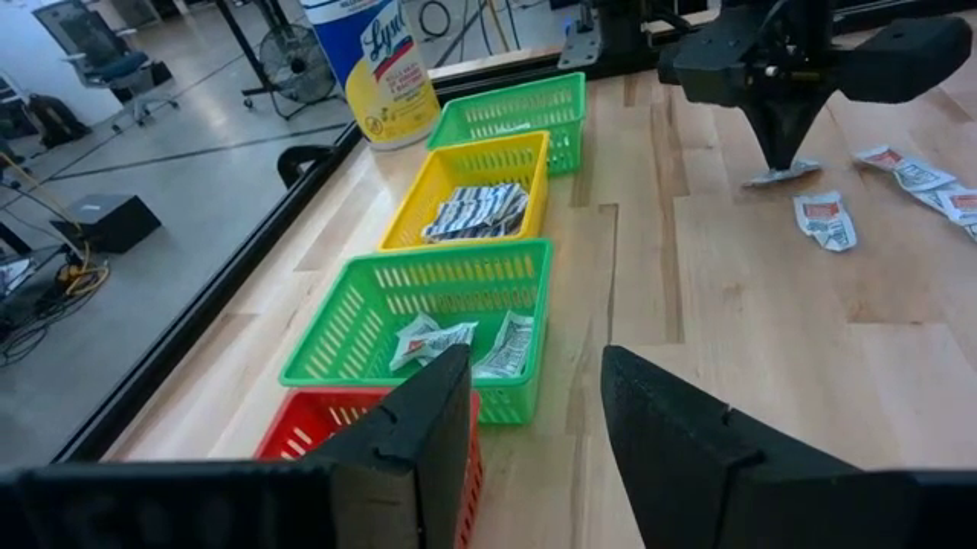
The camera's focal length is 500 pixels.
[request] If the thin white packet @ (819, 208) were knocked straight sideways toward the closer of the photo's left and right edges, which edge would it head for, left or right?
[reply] right
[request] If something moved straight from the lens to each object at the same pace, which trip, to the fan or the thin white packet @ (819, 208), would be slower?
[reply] the fan
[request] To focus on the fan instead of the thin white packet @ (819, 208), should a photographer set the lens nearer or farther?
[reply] farther
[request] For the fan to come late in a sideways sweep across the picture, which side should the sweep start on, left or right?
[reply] right
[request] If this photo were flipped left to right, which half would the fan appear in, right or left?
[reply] right
